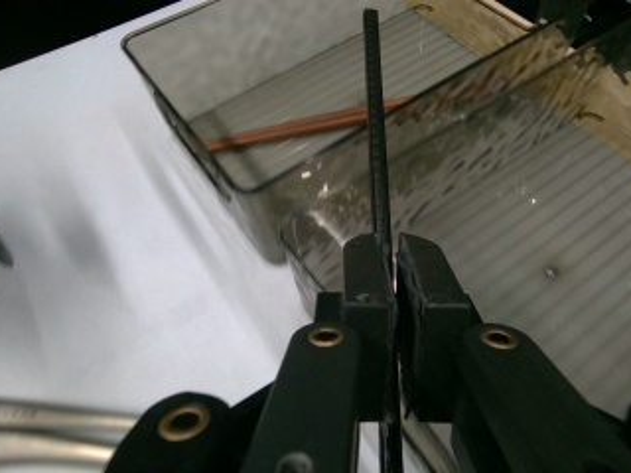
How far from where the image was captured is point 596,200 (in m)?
0.262

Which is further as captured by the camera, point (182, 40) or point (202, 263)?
point (182, 40)

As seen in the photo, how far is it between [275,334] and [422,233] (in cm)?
10.8

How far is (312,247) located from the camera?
0.705ft

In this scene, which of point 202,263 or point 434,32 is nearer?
point 202,263

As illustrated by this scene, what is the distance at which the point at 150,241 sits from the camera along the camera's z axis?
28.4 cm

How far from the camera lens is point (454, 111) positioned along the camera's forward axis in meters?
0.250

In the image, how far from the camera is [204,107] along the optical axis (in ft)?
1.106

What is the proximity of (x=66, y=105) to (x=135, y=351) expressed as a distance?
0.233 m

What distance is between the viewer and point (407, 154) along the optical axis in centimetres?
20.4

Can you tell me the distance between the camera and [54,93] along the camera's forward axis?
0.373 m

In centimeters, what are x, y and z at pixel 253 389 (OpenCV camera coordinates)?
(-3.2, 8.0, 22.7)

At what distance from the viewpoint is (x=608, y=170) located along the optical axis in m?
0.273

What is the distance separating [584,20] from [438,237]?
169 millimetres

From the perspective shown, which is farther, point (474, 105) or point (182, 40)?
point (182, 40)

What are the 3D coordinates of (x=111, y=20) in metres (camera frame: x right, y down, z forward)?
(-0.201, -0.213, 0.435)

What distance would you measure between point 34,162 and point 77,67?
0.355 ft
